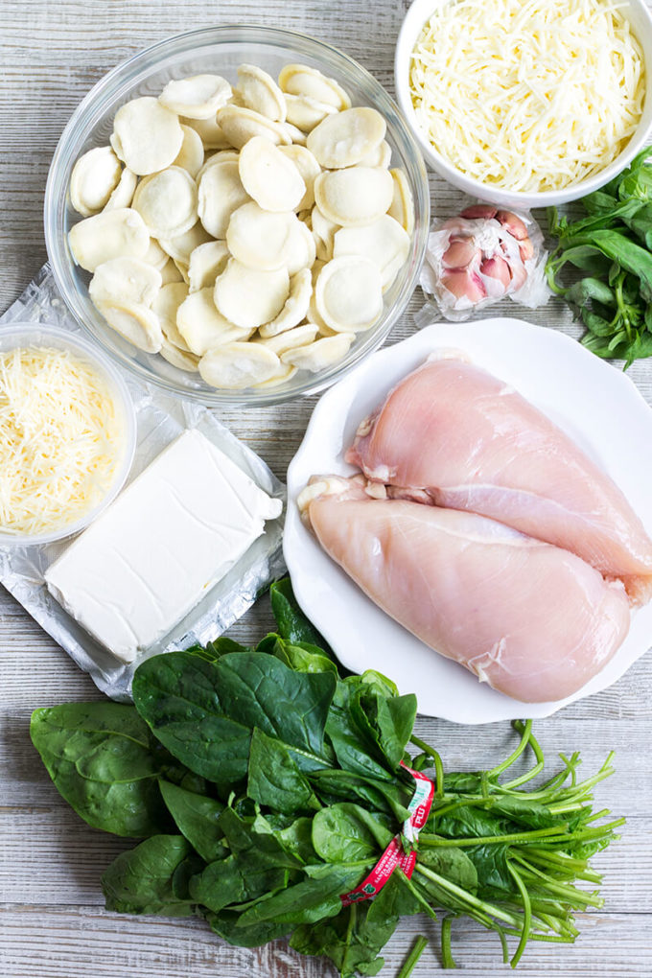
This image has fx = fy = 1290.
how wide the glass mixing bowl seen at (221,61) is in centimetres? A rough figure will do. Format: JSON
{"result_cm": 20}
How much is the width of the block of cream cheese seen at (160,546) in centimetres? A rough figure will do. Format: JSON
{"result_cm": 7}
From end to end, how long is the spinach leaf seen at (229,707) in centimetres? A rough figure will do. Format: JSON
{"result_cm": 9}
